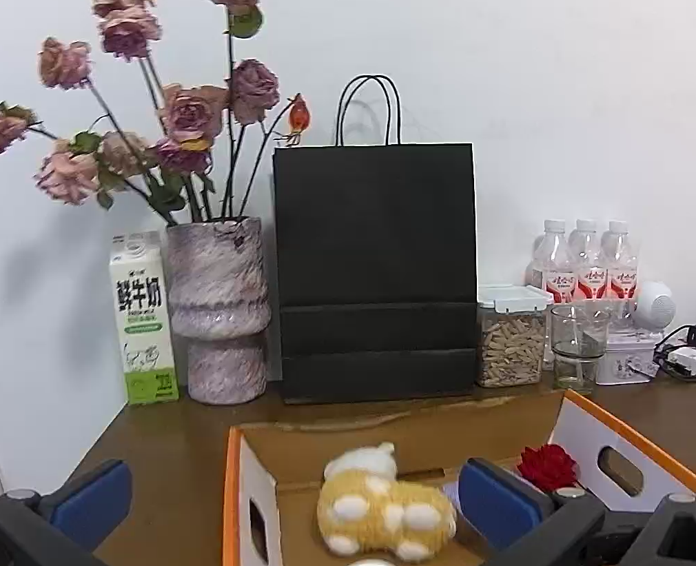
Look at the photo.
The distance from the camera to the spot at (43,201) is 27.7 inches.
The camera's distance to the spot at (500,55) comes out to 28.3 inches.
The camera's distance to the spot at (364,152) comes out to 24.8 inches.
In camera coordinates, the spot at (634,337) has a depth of 27.1 inches.
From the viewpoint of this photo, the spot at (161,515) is 15.7 inches away.
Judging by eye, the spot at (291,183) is 24.8 inches from the camera.
